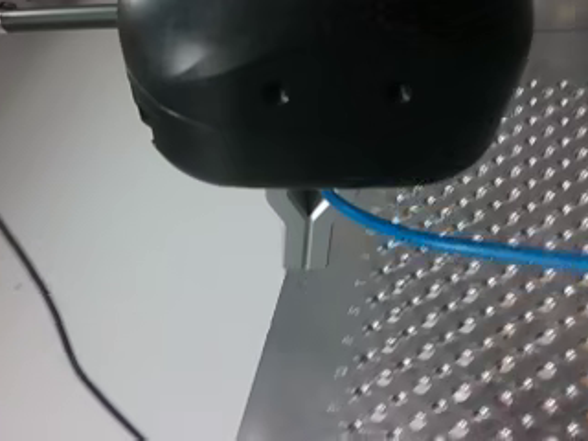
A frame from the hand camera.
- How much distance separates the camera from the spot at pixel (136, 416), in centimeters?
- 32.2 centimeters
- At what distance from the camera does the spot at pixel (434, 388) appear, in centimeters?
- 30.0 centimeters
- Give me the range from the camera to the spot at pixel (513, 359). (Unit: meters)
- 0.303 meters
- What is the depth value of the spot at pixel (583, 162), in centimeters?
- 37.6 centimeters
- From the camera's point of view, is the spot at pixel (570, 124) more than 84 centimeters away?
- No
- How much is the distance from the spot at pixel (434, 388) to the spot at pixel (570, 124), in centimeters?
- 21.7 centimeters
